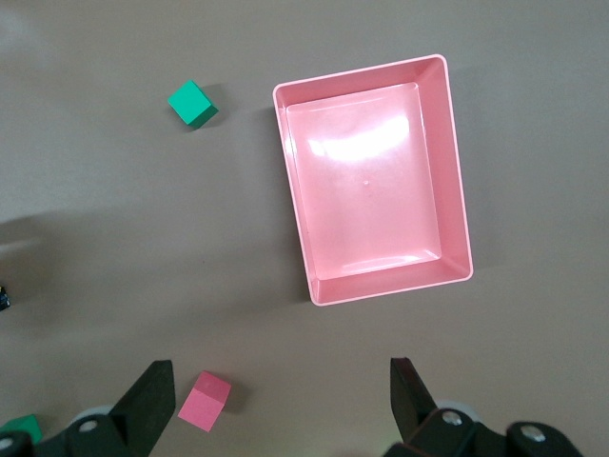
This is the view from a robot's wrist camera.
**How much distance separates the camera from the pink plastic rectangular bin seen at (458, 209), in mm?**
Roughly 534 mm.

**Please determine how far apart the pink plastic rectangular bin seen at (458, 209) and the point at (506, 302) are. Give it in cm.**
Around 23.0 cm.

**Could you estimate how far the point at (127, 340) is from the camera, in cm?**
About 66.0 cm from the camera.

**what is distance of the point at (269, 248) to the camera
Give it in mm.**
It's 633 mm away.

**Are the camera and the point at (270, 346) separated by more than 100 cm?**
no

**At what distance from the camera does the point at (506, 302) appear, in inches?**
About 25.2 in from the camera.

